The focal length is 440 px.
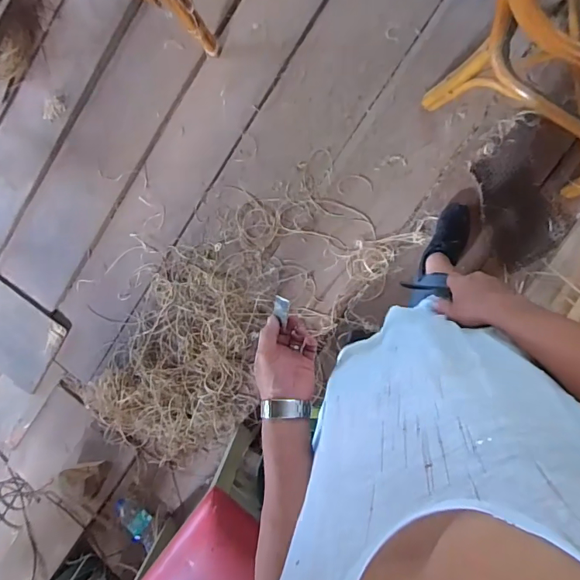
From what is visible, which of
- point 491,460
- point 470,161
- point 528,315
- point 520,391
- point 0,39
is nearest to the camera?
point 491,460

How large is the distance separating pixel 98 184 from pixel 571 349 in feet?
5.129

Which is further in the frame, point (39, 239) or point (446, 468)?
point (39, 239)

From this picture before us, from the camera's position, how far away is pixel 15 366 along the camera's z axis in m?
1.673

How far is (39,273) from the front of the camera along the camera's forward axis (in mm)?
1579

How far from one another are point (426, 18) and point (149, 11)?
89.8cm

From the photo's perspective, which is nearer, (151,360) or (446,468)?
(446,468)

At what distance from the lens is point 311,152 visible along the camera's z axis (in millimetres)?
1391

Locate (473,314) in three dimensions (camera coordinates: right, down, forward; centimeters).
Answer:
(25.4, 3.4, 60.6)

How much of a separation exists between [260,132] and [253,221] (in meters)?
0.288

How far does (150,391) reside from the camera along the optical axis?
58.55 inches

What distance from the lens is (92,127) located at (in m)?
1.558

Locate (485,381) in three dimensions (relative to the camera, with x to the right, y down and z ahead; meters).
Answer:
(0.168, 0.079, 0.376)

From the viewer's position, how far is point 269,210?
4.703 ft

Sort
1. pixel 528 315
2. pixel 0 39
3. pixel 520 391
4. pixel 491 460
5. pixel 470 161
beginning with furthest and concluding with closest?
pixel 0 39, pixel 470 161, pixel 528 315, pixel 520 391, pixel 491 460

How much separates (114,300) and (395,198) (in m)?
1.033

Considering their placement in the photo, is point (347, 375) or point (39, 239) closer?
point (347, 375)

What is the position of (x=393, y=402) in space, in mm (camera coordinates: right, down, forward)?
(98, 106, 413)

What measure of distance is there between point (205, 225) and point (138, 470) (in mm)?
909

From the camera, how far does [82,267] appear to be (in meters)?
1.596

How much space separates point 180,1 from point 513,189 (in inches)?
41.63

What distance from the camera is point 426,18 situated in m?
1.315

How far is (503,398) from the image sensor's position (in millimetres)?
349
